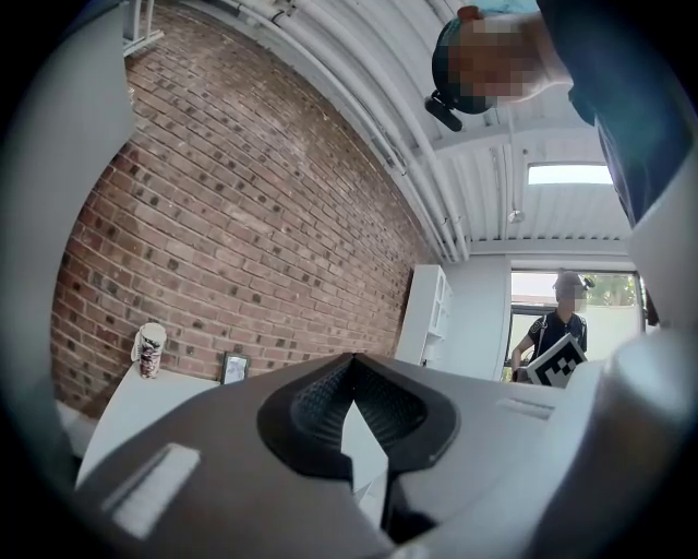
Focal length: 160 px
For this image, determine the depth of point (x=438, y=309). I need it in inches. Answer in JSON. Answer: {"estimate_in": 59.3}
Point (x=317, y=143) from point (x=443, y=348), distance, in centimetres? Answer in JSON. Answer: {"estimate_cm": 268.3}
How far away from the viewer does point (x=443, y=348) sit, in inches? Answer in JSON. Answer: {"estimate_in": 80.9}
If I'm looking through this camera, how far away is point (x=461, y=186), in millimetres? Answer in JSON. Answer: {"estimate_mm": 1531}
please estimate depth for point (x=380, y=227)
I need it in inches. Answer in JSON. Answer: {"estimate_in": 50.3}
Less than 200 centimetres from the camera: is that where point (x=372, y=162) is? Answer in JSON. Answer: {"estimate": true}
